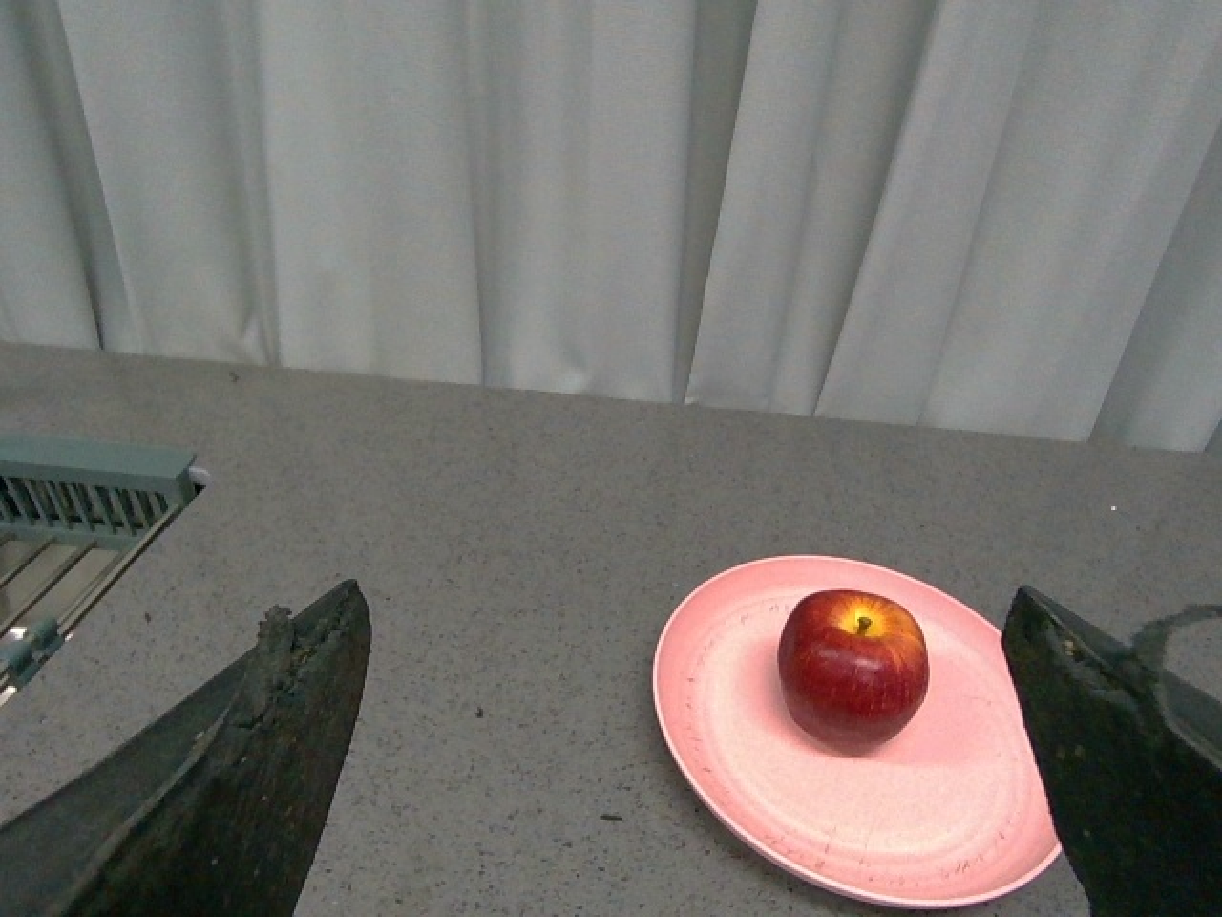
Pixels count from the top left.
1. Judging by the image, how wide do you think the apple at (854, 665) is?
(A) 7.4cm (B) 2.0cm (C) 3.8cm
A
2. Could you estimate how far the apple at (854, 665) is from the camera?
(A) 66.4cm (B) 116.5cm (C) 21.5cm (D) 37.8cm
D
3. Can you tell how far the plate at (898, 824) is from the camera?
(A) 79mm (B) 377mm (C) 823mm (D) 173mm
B
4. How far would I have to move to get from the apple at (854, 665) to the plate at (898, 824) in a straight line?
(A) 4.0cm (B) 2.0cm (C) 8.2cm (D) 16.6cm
C
